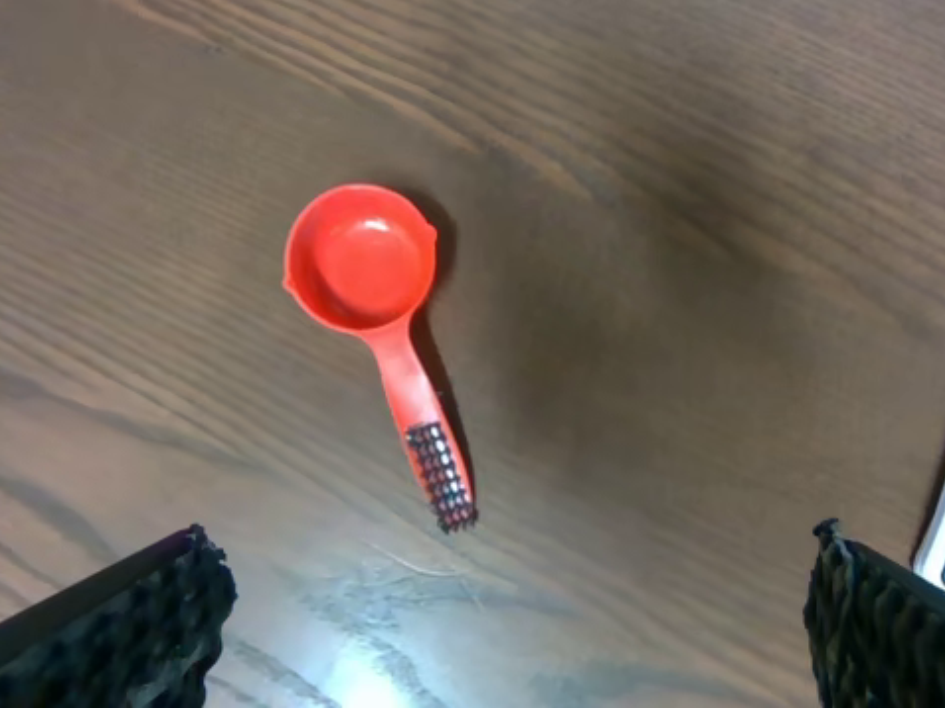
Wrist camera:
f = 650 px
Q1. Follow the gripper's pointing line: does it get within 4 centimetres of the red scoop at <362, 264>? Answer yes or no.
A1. No

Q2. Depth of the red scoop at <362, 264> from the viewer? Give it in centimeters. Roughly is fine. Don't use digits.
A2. Thirty centimetres

